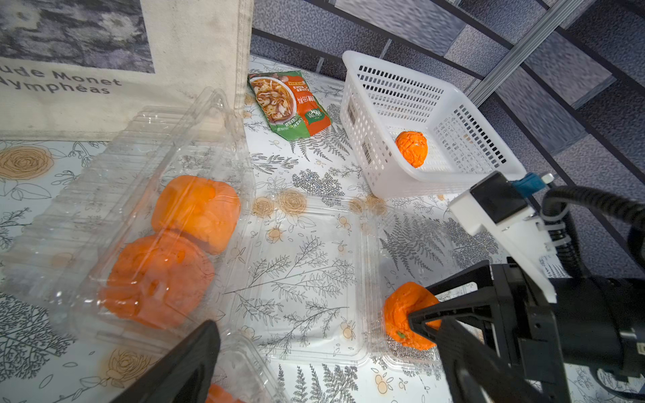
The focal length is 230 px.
> Which one is more distant from the lens: the green-and-orange packet at <294, 112> or the container at <296, 293>? Answer in JSON.
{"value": "green-and-orange packet"}
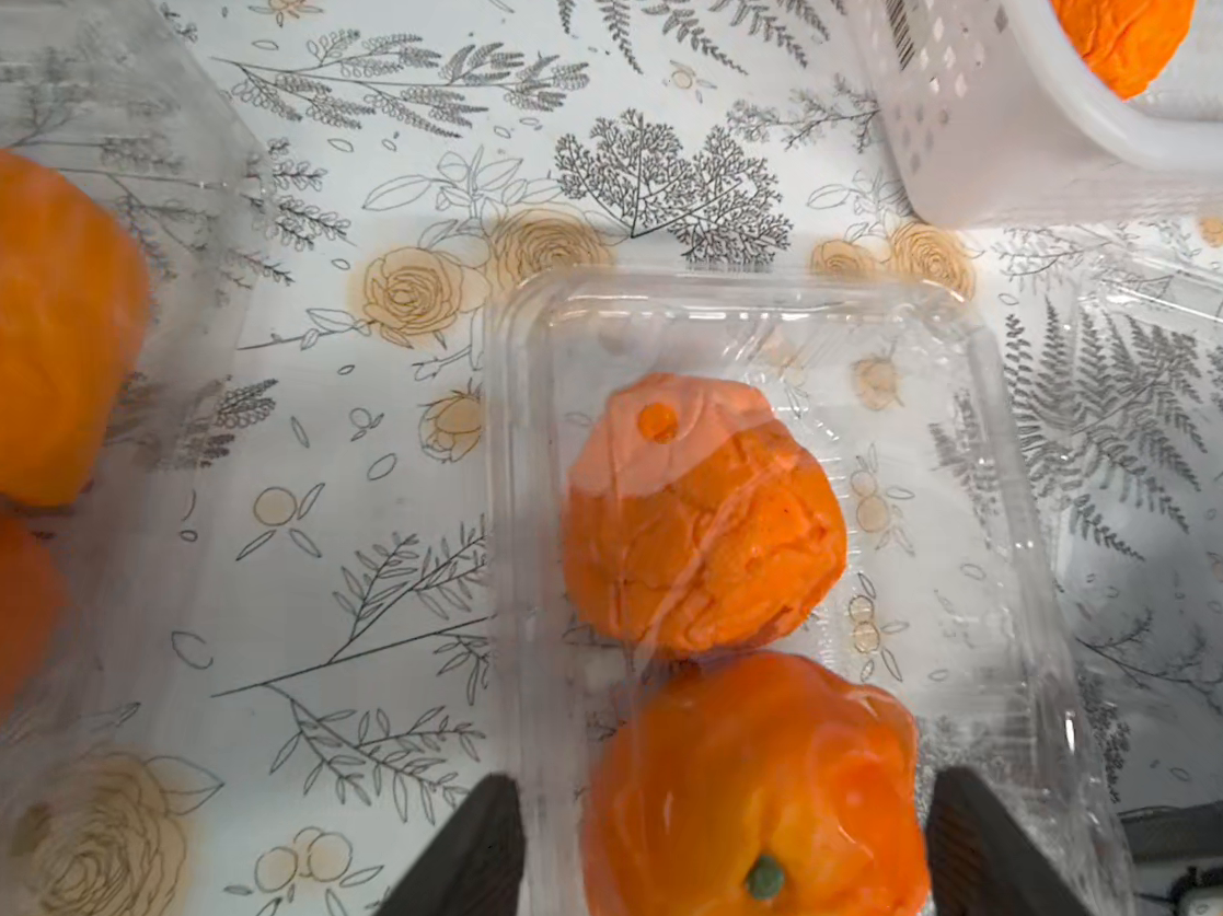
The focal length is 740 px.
> Which one is more distant from the lens: the orange at <702, 521> or the container at <870, 362>? Answer in JSON.
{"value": "container"}
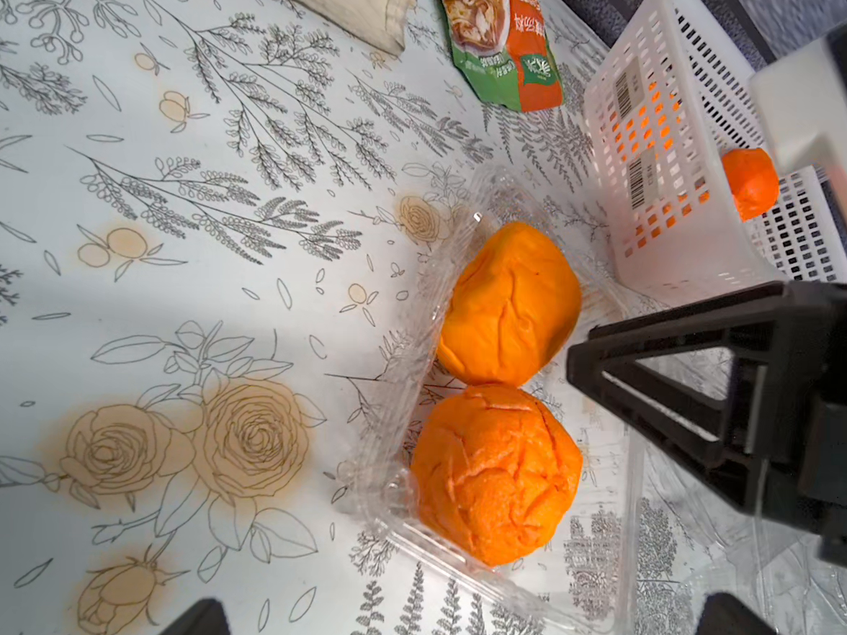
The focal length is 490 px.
> Which one is more distant from the lens: the container at <563, 585> or the white basket at <669, 108>? Answer in JSON.
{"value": "white basket"}
